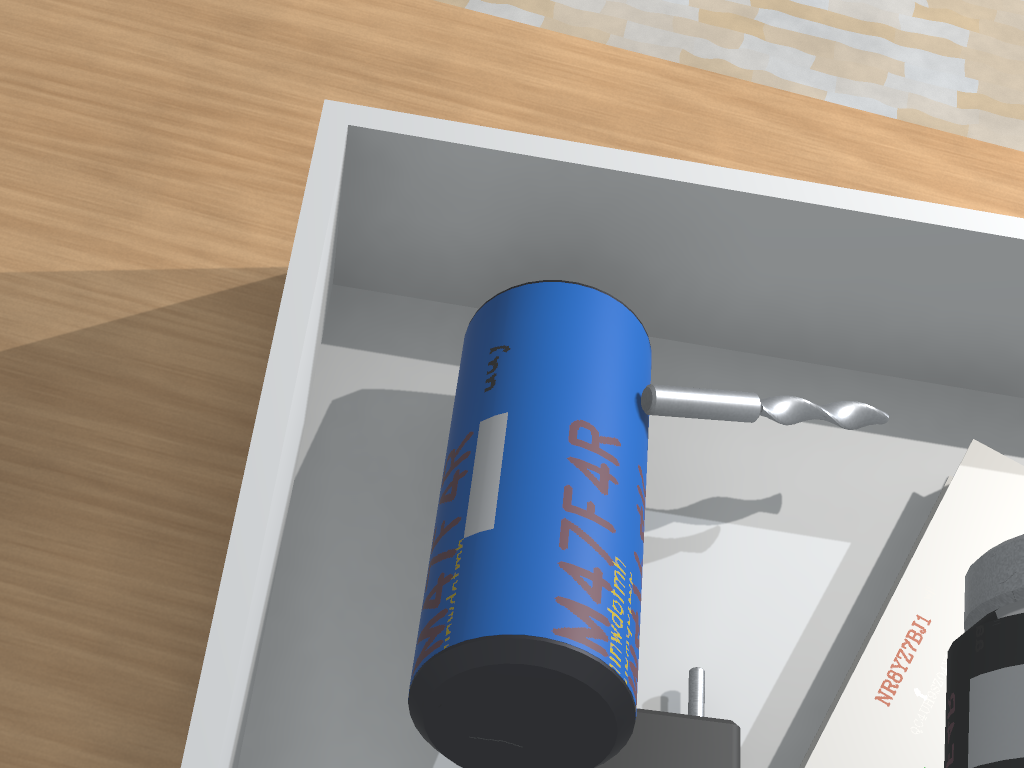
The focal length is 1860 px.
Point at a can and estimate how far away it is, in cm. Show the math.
Location: (538, 536)
Opposite edges: (436, 520), (643, 529)
Size in the image = √((643 - 436)² + (529 - 520)²) = 207 px
Real size ≈ 5.1 cm
Distance = focal length × real size / size in the image = 1860 × 5.1 / 207 = 45.8 cm
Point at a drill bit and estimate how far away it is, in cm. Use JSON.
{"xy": [754, 407], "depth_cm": 49.7}
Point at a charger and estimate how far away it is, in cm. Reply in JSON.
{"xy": [681, 737], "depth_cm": 47.4}
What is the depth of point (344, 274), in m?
0.553
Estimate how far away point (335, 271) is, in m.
0.552
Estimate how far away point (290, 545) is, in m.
0.507
